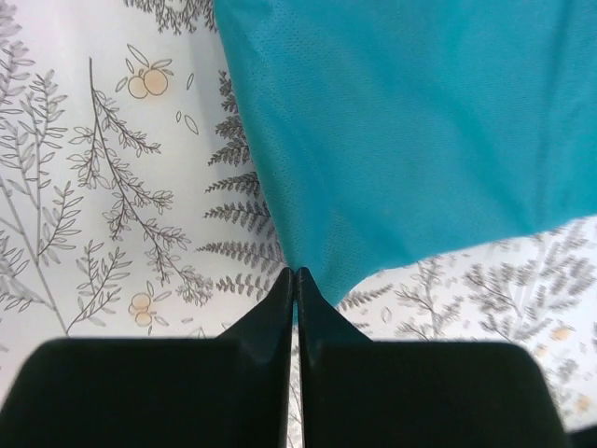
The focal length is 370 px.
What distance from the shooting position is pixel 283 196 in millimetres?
164

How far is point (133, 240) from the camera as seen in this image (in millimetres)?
173

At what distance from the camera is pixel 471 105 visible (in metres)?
0.180

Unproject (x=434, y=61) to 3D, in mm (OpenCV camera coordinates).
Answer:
(62, -77, 167)

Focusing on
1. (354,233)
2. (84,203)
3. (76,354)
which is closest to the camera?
(76,354)

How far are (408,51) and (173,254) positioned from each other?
145mm

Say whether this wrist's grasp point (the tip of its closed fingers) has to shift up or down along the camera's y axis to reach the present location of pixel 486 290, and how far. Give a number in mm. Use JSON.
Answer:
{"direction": "down", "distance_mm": 21}

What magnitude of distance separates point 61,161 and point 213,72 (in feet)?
0.247

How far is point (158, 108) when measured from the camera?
15.6cm

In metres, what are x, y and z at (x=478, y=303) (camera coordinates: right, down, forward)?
(0.116, 0.049, 0.235)

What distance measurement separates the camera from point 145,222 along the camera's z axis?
6.75 inches

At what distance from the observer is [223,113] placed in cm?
16.2

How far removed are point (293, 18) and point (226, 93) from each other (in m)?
0.042

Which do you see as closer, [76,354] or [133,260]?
[76,354]

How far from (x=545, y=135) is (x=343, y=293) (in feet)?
0.450

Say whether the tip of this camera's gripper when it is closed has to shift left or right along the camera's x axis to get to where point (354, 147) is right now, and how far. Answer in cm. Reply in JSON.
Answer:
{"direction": "right", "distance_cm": 2.8}

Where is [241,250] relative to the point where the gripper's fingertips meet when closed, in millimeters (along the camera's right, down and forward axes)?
(-28, -8, 37)

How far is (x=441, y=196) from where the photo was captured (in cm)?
19.5

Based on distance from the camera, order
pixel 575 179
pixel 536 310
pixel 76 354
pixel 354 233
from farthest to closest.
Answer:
1. pixel 536 310
2. pixel 575 179
3. pixel 354 233
4. pixel 76 354

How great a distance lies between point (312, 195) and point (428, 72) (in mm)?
78

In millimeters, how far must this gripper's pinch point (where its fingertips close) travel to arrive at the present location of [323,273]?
36

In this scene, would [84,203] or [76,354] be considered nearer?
[76,354]

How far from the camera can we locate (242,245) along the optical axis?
0.186m

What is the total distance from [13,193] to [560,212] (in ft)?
0.939

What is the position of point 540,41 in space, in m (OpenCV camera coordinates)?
(0.116, -0.090, 0.174)

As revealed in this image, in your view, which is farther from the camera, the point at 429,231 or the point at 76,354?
the point at 429,231

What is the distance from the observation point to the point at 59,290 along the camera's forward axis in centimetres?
17.4
